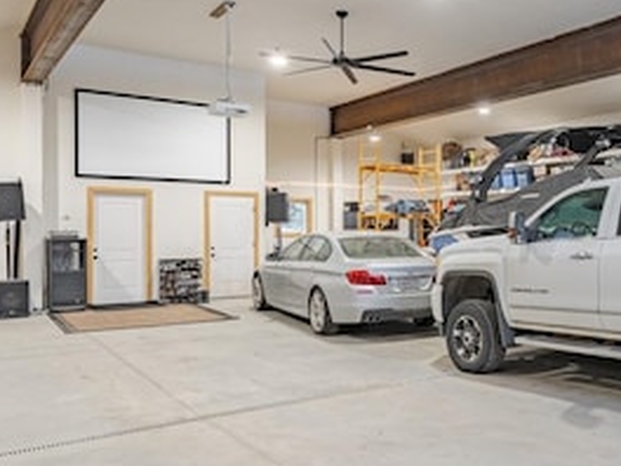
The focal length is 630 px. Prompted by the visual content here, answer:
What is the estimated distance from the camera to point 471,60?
9539 mm

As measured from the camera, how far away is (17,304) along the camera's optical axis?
35.3 feet

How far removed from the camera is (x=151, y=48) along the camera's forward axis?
1152 centimetres

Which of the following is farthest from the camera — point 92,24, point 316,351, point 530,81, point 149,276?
point 149,276

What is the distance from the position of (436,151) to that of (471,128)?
1.12m

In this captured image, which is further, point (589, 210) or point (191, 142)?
point (191, 142)

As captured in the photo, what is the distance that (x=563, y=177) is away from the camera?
7.53 m

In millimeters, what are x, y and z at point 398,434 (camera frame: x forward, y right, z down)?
(3705, 542, 1203)

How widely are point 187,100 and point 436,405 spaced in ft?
31.1

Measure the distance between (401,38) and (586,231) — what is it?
529cm

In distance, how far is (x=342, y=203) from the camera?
14522mm

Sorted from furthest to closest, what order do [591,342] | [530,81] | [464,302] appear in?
[530,81]
[464,302]
[591,342]

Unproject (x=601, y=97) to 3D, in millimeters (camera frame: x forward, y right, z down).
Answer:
(9335, 4623, -2183)

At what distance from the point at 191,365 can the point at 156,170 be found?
6783 mm

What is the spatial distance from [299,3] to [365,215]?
5.85 metres

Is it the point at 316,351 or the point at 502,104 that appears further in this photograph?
the point at 502,104

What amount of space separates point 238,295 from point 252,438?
918 cm

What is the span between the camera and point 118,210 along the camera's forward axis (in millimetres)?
12091

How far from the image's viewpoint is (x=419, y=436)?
3.63 metres

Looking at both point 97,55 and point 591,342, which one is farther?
point 97,55

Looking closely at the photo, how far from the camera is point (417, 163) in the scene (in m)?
13.2

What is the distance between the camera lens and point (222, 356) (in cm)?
654

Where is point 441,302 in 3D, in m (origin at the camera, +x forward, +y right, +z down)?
(5.68, 1.22, 0.64)
